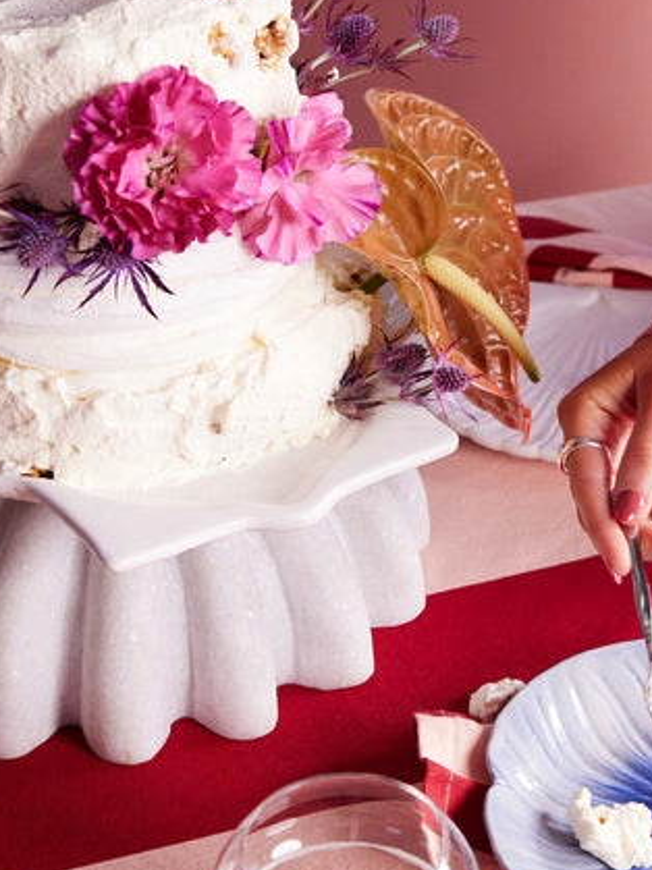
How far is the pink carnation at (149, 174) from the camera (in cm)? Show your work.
Edge pixels: (65, 163), (260, 163)
Actual span ≈ 9.2 cm
Span in pixels = 260 - 65 = 195 px
Focal length ≈ 1790 px
Depth = focal length · actual span / span in pixels = 1790 · 9.2 / 195 = 84.5 cm
